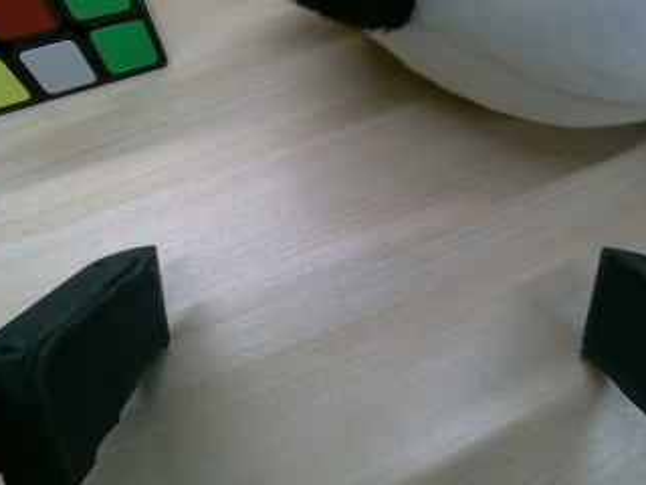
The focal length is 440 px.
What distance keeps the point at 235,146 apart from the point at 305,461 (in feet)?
0.265

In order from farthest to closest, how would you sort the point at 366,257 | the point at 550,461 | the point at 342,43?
the point at 342,43, the point at 366,257, the point at 550,461

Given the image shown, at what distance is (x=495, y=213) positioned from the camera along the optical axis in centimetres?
11.0

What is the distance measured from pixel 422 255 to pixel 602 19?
0.190 feet

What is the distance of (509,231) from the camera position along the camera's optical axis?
10.8 cm

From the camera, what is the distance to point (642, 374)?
0.231ft

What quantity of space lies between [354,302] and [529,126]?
73mm

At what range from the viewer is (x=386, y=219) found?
0.361ft

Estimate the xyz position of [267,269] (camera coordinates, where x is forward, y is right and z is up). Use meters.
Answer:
(0.105, -0.013, -0.006)

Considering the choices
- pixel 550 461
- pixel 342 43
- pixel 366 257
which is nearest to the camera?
pixel 550 461

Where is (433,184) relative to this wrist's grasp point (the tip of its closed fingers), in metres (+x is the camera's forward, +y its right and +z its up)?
(0.001, 0.016, 0.023)

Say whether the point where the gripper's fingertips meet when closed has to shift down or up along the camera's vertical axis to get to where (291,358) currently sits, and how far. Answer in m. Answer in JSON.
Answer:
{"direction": "down", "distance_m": 0.018}

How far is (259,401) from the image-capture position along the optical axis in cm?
9.2

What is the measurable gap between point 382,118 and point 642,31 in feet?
0.222

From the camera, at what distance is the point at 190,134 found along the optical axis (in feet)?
0.406

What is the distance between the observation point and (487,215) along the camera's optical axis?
0.110 meters

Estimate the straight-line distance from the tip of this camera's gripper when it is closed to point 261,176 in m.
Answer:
0.039

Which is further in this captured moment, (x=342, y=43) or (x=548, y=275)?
(x=342, y=43)

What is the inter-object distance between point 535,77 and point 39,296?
115 millimetres

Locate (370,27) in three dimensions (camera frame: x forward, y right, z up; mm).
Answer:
(87, 10, 43)

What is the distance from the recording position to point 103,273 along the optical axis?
0.073 meters

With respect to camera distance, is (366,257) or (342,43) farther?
(342,43)

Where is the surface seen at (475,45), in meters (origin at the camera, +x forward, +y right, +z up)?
(0.080, 0.028, 0.036)

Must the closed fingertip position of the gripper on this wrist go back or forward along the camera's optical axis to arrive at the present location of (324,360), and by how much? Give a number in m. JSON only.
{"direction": "back", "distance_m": 0.018}

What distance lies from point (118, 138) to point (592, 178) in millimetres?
130

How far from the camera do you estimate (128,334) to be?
0.239ft

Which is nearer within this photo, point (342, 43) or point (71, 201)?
point (71, 201)
